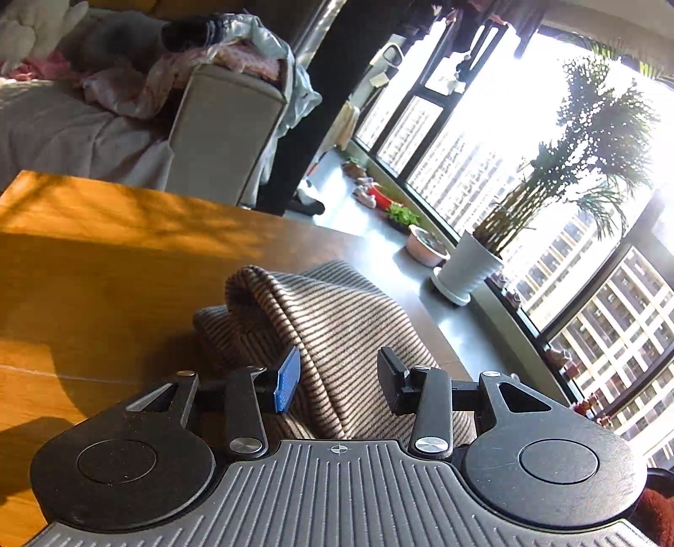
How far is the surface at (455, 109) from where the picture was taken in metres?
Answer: 2.56
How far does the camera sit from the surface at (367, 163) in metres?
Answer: 3.40
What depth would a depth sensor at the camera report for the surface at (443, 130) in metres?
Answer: 2.68
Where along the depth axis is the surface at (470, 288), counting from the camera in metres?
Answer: 1.91
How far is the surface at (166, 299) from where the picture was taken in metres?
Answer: 0.25
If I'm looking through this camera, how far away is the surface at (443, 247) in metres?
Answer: 2.36
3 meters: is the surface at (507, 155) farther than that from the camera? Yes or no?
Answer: no
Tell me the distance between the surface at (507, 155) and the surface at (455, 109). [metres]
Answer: 0.79
